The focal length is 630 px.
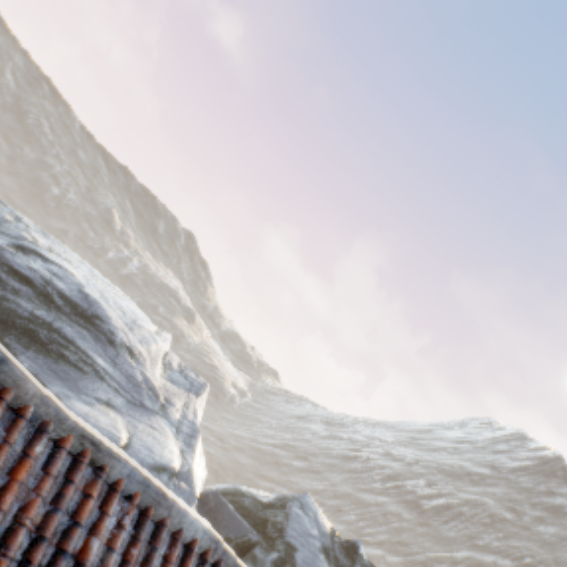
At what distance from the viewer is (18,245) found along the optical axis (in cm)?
2203

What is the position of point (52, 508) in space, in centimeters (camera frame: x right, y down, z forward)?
(-157, 154, 407)

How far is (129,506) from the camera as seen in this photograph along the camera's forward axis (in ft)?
15.1

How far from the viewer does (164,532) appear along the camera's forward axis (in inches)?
189

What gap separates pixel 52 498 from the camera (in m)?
4.13

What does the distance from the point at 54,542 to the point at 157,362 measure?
790 inches

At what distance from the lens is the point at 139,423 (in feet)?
64.6

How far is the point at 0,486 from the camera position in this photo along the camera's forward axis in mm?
3847

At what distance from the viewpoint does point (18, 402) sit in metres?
4.16

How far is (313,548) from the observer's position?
72.9 ft

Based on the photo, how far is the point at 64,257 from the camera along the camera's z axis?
25165mm

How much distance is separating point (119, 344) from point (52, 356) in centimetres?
288

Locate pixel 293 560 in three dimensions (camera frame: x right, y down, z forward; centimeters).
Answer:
(32, 995, 2139)

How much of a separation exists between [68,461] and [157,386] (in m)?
18.3

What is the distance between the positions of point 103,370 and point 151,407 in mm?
2054

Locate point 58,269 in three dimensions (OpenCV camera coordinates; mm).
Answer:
(-8084, -316, 22651)

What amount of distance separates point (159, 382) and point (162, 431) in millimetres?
2792
